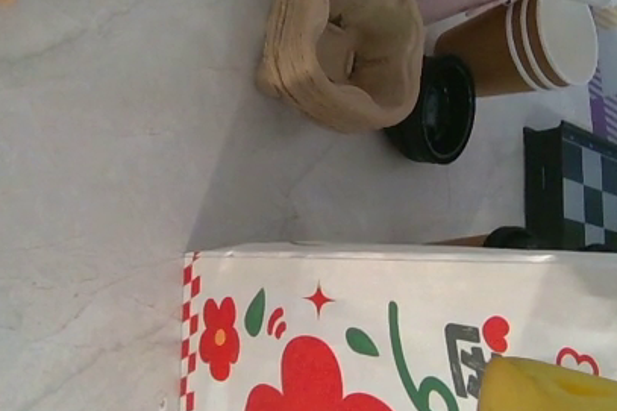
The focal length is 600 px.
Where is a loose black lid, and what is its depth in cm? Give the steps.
Location: (435, 111)
Edge pixels: (413, 160), (465, 65)
Span in the image = √((465 − 413)² + (160 − 65)²) = 108 px
True span ≈ 9.4 cm
Depth = focal length × true span ÷ span in the image = 600 × 9.4 ÷ 108 = 52.2 cm
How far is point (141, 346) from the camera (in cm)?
36.1
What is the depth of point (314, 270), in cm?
27.6
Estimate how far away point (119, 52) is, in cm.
37.7
